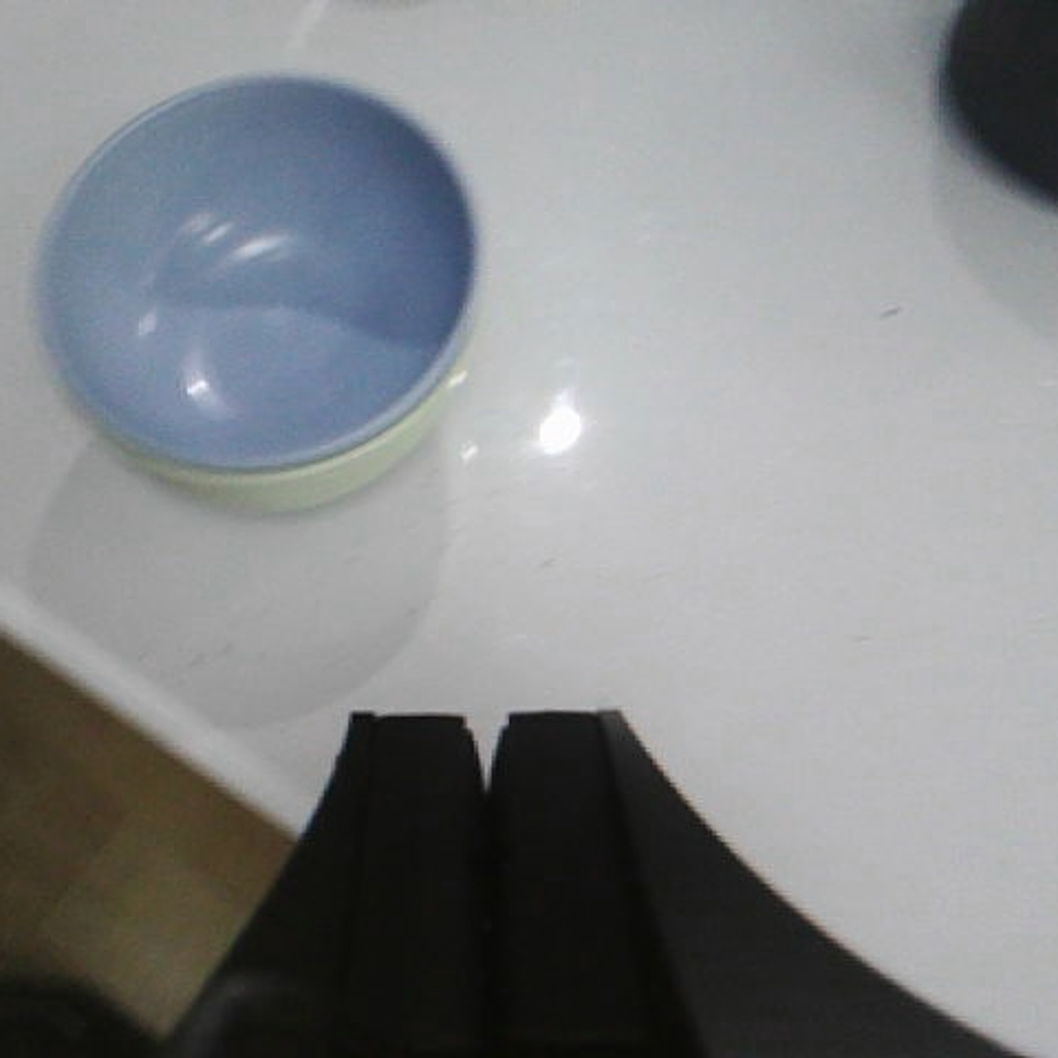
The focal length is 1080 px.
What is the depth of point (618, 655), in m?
0.352
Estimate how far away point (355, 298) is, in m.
0.389
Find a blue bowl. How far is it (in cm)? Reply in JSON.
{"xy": [256, 276], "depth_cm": 39.2}
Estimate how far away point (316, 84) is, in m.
0.350
